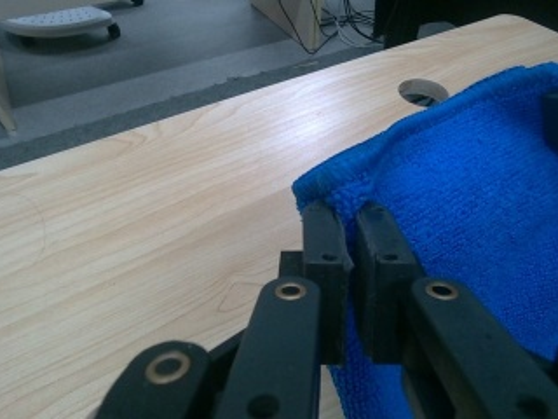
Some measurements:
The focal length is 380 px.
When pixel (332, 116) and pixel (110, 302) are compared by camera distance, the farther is pixel (332, 116).
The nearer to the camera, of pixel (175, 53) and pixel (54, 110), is pixel (54, 110).
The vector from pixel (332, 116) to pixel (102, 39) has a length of 64.1 inches.
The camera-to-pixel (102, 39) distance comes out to 63.7 inches.
